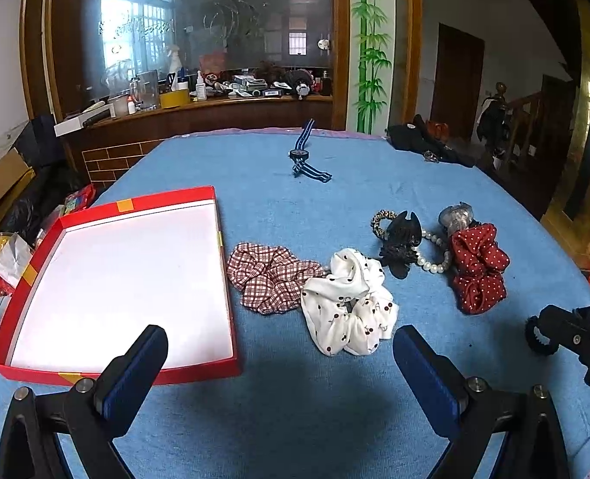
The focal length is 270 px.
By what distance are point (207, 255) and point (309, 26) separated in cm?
94.4

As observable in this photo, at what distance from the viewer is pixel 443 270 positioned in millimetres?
273

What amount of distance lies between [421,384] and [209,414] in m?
0.148

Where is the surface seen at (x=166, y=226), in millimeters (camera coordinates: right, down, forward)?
(-166, -18, 317)

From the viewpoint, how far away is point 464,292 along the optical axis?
22.7 cm

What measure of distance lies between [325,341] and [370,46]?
103.6cm

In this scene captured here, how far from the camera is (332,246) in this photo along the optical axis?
307 millimetres

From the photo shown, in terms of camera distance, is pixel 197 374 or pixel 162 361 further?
pixel 197 374

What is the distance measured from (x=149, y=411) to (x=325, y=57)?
1.071m

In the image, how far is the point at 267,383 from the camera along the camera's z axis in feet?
0.576

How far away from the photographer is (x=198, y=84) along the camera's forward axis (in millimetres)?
750

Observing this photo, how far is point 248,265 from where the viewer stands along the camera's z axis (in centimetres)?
23.3

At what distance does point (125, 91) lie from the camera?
88.5 cm

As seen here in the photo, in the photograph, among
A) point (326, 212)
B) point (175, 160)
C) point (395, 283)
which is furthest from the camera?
point (175, 160)

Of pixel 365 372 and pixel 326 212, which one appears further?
pixel 326 212

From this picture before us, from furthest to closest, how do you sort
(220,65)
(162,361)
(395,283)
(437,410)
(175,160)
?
(220,65), (175,160), (395,283), (162,361), (437,410)

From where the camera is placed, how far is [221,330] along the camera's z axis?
207mm

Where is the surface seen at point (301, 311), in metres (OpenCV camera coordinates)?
(0.006, 0.064, 0.231)

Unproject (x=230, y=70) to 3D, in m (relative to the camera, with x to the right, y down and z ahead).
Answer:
(-0.239, -0.655, 0.854)

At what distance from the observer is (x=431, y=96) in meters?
3.624

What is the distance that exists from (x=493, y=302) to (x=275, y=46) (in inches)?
39.74

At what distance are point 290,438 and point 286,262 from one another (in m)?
0.151

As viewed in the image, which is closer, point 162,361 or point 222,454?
point 162,361
